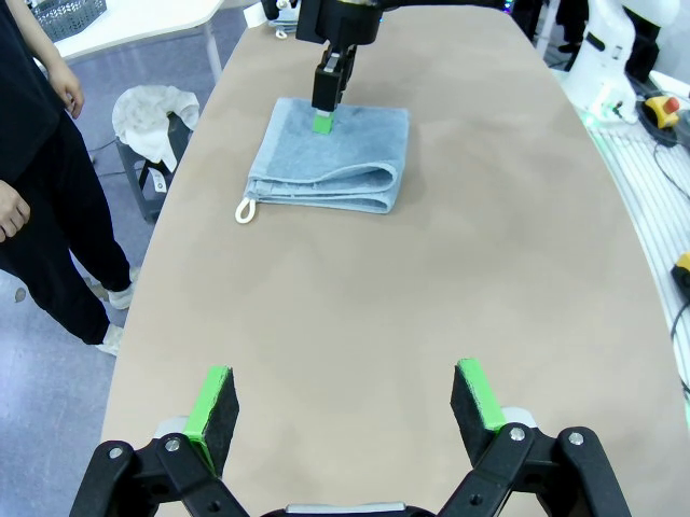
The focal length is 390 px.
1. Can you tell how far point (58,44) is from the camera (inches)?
Close to 32.2 inches.
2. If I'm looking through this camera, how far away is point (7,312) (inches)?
Its depth is about 52.5 inches.
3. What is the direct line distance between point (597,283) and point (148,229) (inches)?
Just about 64.5 inches.
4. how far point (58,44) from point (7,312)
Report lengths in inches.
The distance is about 49.4 inches.
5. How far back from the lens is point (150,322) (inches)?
It's 14.1 inches away.
